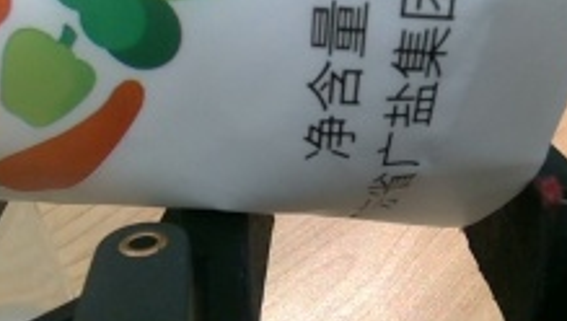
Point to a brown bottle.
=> I can't spot any brown bottle.
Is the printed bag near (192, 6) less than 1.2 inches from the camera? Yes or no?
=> No
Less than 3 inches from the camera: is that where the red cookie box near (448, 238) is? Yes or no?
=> No red cookie box in view, so I can't say.
